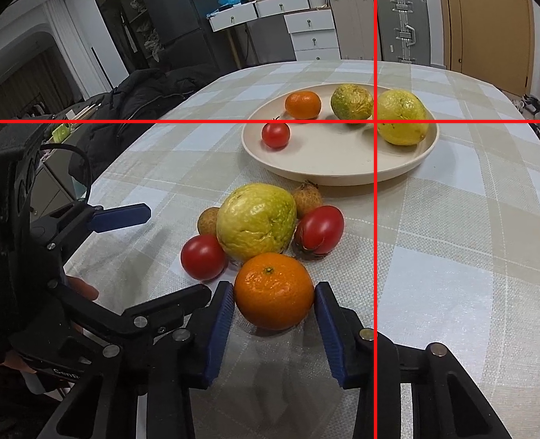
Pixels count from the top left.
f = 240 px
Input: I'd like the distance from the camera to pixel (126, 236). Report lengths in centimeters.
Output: 22.6
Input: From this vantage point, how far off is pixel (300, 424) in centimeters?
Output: 9.0
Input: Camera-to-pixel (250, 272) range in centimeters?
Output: 11.4
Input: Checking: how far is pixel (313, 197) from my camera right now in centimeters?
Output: 16.1
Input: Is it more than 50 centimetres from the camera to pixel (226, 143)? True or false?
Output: false
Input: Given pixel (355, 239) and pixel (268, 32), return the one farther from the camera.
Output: pixel (268, 32)
